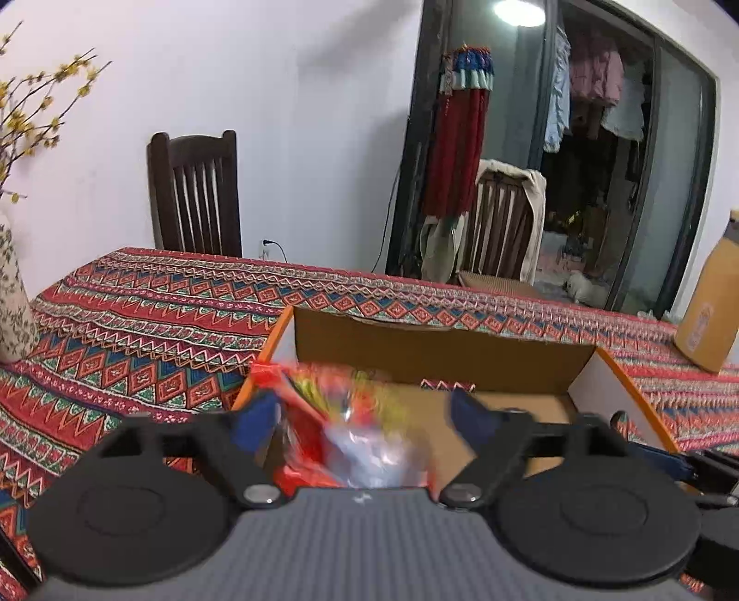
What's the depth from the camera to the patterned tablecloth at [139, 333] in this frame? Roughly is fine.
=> 35 centimetres, roughly.
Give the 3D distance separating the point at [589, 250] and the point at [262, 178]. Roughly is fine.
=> Roughly 351 centimetres.
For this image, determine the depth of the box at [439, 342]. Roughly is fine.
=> Estimated at 31 centimetres.
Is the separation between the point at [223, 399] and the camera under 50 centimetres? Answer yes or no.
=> Yes
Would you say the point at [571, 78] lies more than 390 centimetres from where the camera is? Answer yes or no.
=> No
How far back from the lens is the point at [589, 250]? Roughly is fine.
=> Its depth is about 324 centimetres.
